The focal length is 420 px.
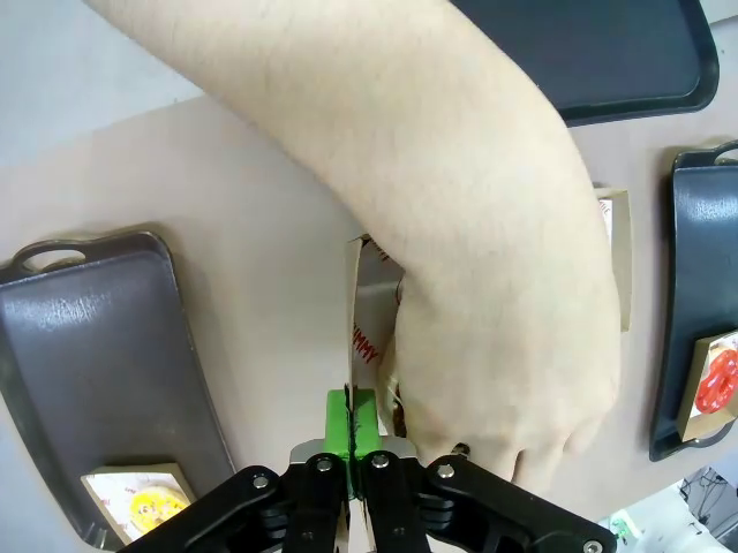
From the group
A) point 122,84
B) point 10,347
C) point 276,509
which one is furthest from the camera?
point 10,347

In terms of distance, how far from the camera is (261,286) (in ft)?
1.178

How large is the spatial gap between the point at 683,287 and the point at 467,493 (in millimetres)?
465

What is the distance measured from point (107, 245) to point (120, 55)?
0.180 meters

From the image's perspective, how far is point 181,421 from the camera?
38.2 cm

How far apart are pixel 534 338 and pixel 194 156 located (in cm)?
30.8

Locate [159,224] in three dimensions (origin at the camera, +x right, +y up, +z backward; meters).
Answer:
(-0.179, 0.054, -0.340)

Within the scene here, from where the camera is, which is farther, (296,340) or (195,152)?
(296,340)

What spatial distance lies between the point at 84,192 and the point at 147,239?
0.092 metres

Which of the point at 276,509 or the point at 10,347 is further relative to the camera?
the point at 10,347

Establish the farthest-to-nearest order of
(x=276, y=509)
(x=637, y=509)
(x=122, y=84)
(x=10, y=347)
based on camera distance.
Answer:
(x=637, y=509) > (x=10, y=347) > (x=122, y=84) > (x=276, y=509)

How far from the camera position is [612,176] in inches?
14.07

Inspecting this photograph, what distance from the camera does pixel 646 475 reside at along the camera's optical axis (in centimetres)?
46.2

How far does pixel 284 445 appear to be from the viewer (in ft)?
1.306

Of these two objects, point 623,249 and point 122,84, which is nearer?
point 122,84

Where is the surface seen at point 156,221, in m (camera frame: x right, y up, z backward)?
(-0.183, 0.056, -0.339)

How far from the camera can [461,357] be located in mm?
147

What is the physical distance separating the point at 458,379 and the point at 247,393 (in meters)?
0.283

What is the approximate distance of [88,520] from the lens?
1.356 ft

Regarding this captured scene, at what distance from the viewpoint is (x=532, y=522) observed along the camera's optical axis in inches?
3.06

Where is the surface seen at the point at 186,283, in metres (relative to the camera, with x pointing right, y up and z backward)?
(-0.158, 0.001, -0.355)

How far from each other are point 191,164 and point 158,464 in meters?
0.313

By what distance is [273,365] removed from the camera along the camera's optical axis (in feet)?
1.237
